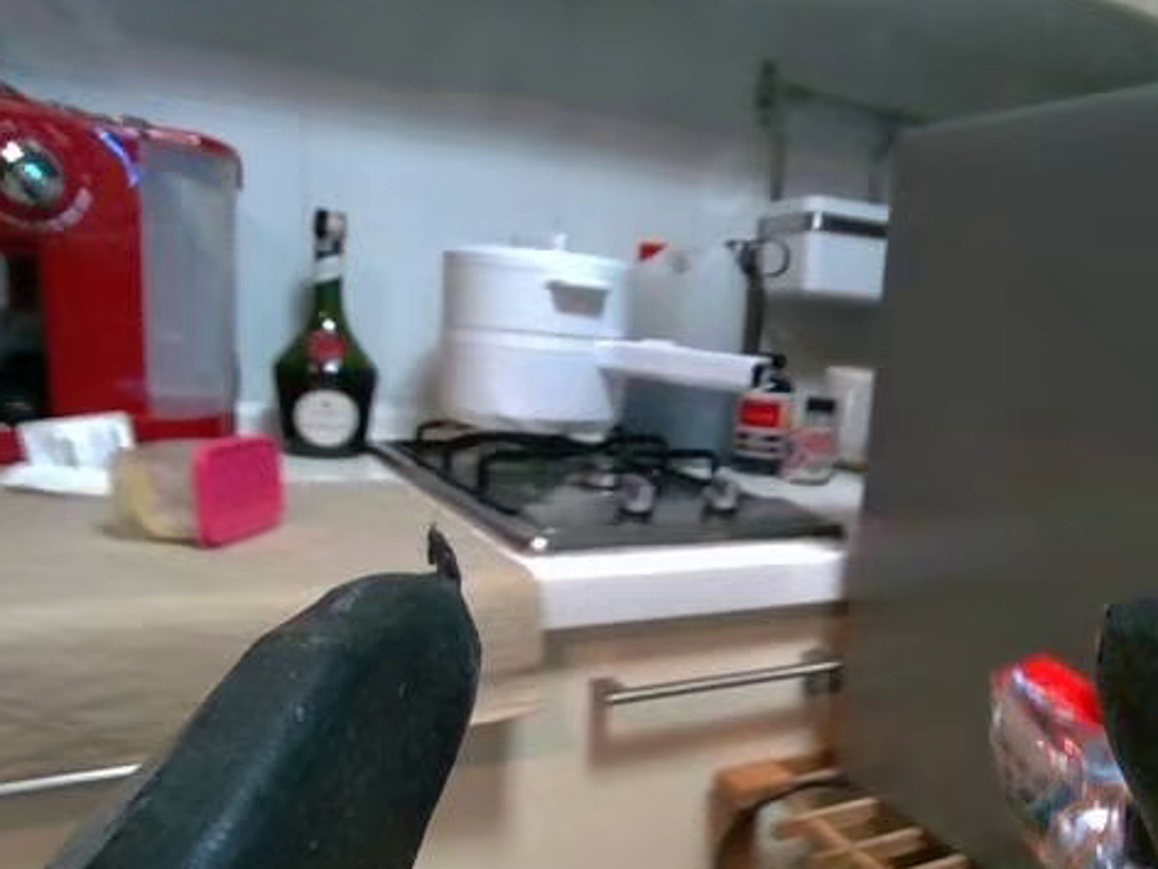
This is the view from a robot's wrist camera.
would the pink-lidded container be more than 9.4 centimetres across No.
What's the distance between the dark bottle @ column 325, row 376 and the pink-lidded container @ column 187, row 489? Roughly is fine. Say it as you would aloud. Thirty-nine centimetres.
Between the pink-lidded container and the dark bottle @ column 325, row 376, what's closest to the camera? The pink-lidded container.
